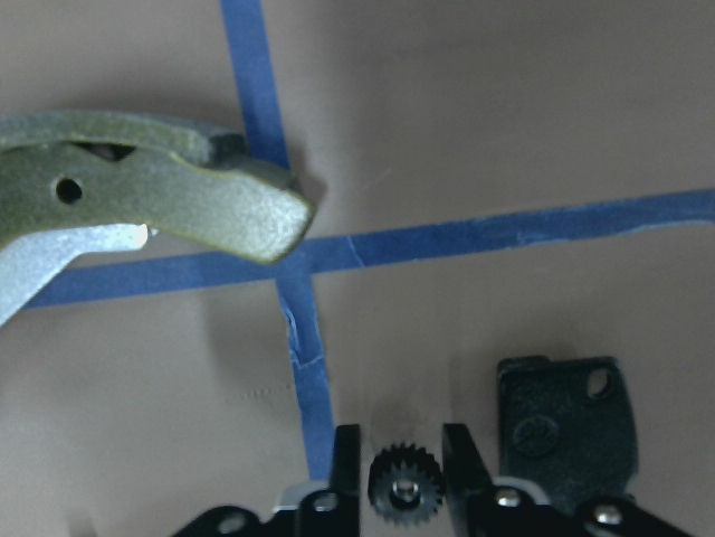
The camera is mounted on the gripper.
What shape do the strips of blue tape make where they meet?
The strips of blue tape make a cross.

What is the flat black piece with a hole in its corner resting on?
The brownish-grey surface

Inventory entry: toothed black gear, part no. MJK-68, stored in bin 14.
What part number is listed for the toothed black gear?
MJK-68

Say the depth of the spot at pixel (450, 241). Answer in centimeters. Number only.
14.7

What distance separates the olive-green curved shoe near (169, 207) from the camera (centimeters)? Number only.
12.2

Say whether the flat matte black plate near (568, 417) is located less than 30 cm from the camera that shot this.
Yes.

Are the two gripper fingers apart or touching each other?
The gripper fingers are apart.

